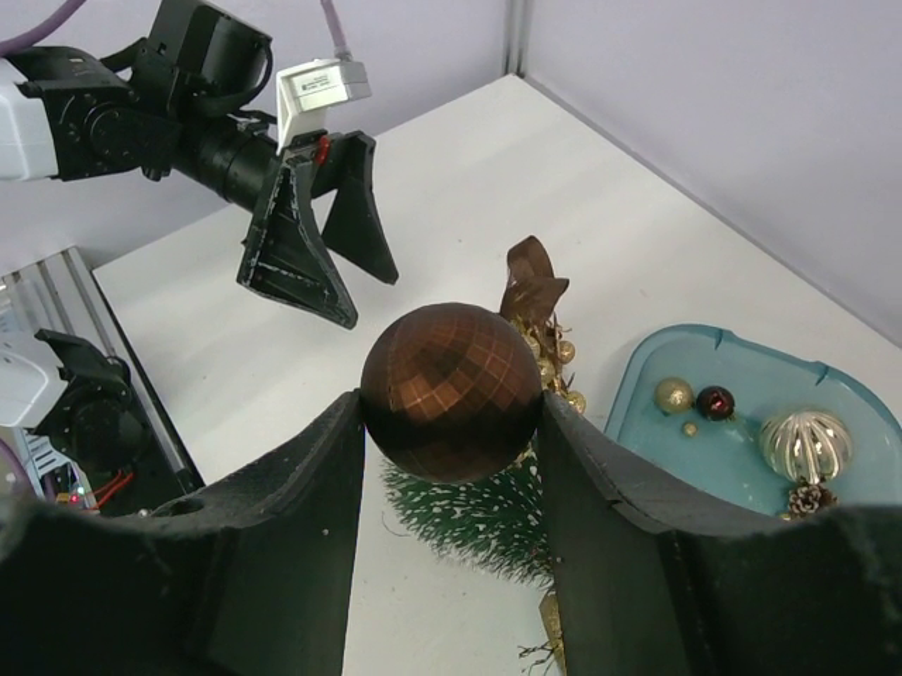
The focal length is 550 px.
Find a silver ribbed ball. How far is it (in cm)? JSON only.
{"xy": [806, 444], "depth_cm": 49.6}
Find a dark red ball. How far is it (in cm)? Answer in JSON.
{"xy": [715, 402], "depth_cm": 55.8}
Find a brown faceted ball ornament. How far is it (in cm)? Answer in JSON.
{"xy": [448, 383], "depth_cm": 13.2}
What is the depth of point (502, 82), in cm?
90.6
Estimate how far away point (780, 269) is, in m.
0.695
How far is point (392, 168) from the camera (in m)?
0.790
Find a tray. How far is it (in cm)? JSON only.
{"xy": [719, 461], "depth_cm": 55.5}
